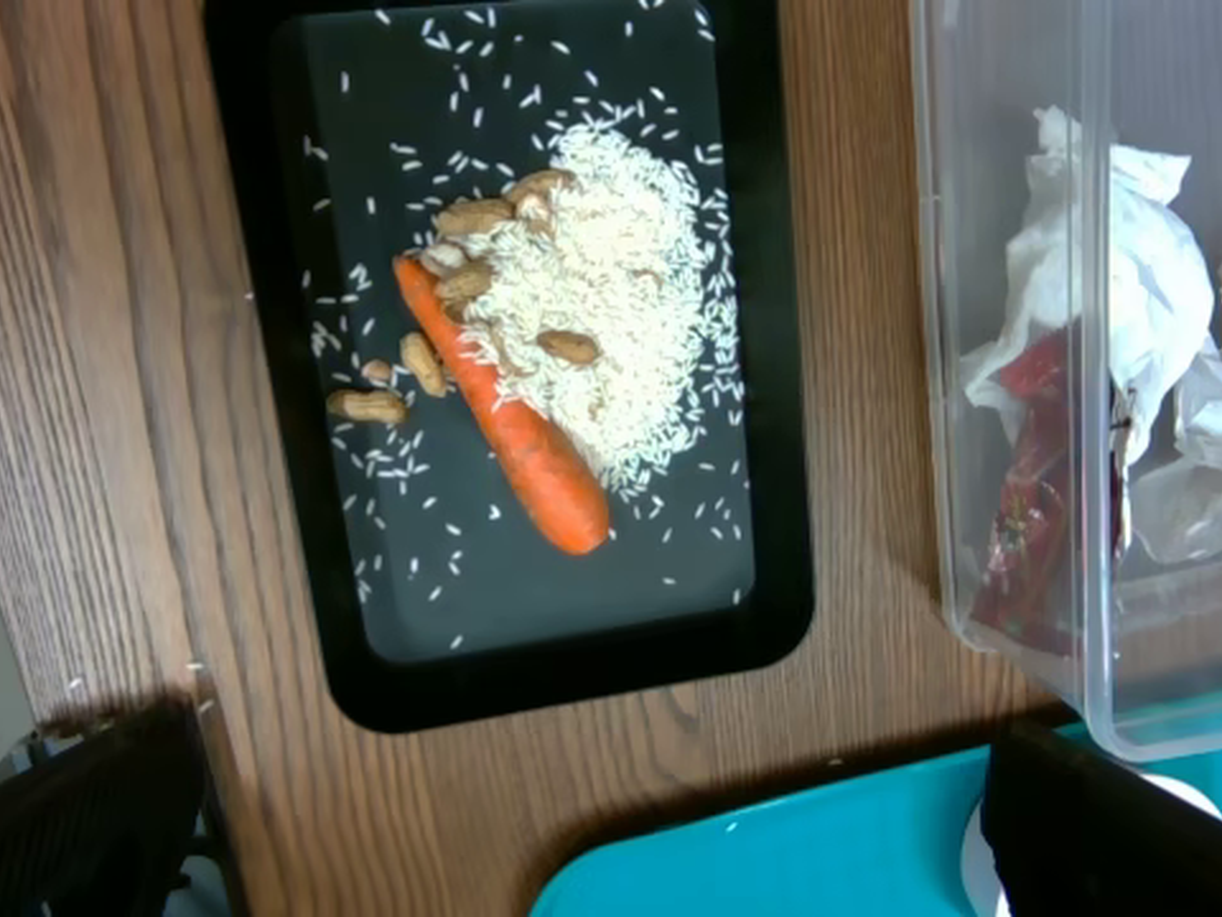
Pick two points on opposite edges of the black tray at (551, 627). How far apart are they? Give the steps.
Physical size ≈ 20.5 cm
Opposite edges: (269, 368), (795, 334)
Apparent size = √((795 - 269)² + (368 - 334)²) = 527 px
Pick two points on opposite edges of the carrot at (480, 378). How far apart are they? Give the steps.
Physical size ≈ 12.9 cm
Opposite edges: (397, 259), (596, 545)
Apparent size = √((596 - 397)² + (545 - 259)²) = 348 px
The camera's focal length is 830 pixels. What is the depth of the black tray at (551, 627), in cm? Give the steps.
Distance from the camera = focal length × physical size / apparent size = 830 × 20.5 / 527 = 32.3 cm
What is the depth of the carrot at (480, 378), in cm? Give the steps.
Distance from the camera = focal length × physical size / apparent size = 830 × 12.9 / 348 = 30.8 cm
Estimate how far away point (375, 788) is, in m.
0.35
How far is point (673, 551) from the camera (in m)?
0.35
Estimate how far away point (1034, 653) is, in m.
0.32
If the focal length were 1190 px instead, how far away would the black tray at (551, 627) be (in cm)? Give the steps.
Distance from the camera = focal length × physical size / apparent size = 1190 × 20.5 / 527 = 46.3 cm
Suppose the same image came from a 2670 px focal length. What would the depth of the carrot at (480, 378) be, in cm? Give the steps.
Distance from the camera = focal length × physical size / apparent size = 2670 × 12.9 / 348 = 99.0 cm
